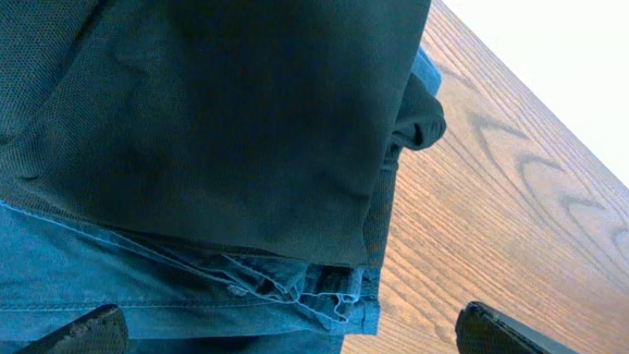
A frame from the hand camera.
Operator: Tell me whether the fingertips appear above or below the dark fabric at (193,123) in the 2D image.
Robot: Below.
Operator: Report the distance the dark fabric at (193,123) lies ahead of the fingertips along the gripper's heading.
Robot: 0.087m.
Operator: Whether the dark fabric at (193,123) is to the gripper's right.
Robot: No.
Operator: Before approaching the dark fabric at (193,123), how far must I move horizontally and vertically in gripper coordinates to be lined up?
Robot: 0.045m left, then 0.032m up.
